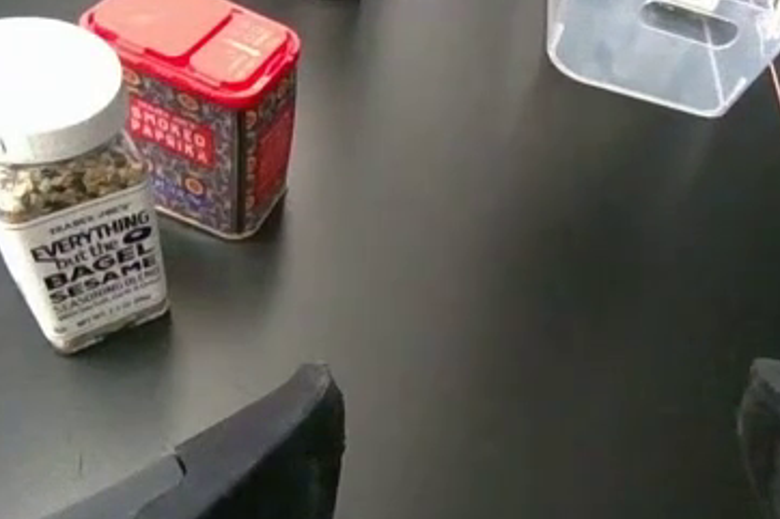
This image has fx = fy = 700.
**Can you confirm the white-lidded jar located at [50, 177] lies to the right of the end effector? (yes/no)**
no

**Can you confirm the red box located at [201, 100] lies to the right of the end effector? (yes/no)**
no

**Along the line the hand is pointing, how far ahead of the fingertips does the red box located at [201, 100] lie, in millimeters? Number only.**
147

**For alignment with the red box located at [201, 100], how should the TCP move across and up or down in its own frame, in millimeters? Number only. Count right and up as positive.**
[-104, 32]

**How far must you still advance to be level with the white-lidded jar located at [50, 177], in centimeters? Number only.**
9

